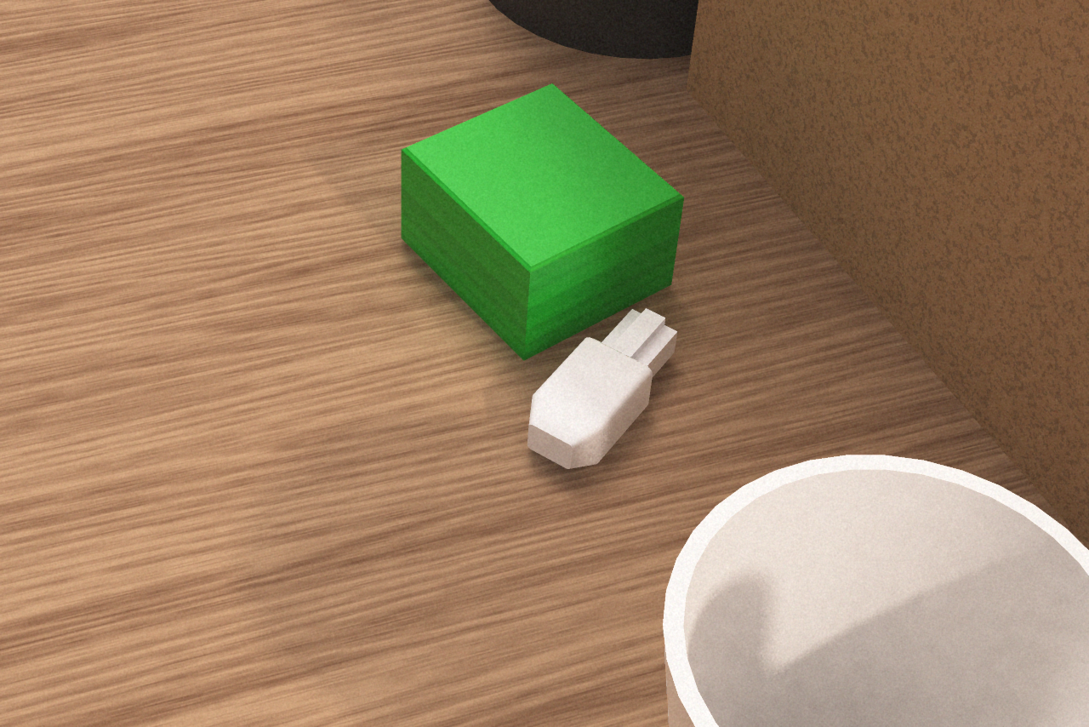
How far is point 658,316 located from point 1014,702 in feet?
0.439

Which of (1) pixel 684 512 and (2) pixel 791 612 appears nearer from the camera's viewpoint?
(2) pixel 791 612

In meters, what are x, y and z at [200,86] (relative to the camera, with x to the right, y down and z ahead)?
(-0.086, -0.069, 0.479)

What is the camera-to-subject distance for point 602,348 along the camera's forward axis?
0.408m

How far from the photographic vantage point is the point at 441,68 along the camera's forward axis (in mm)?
490

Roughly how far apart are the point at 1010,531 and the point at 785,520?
0.035m

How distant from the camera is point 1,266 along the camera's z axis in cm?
43.2

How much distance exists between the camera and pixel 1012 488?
404 millimetres

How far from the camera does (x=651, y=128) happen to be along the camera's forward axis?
0.478 m

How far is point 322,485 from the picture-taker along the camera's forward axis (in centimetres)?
39.4

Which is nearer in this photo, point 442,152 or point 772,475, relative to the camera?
point 772,475

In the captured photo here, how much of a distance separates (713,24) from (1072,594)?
21.2 centimetres

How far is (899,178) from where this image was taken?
414 millimetres

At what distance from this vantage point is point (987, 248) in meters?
0.393

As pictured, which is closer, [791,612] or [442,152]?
[791,612]

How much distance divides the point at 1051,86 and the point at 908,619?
0.353 ft

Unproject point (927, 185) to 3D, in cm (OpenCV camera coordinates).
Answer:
(8.1, -3.8, 40.6)
